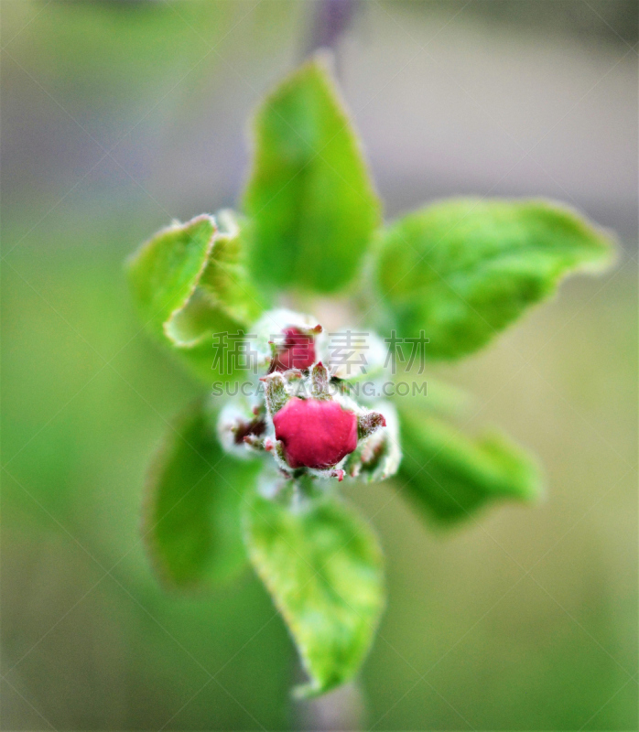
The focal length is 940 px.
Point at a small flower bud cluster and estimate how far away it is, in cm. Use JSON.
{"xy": [308, 413], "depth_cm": 8.5}
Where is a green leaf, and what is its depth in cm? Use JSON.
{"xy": [308, 187], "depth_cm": 11.3}
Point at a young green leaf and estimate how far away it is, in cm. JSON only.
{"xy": [479, 266], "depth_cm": 10.9}
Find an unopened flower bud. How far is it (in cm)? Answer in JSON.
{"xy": [315, 432], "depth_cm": 8.4}
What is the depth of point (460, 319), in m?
0.110
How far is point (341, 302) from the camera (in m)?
0.121
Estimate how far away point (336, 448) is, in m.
0.084
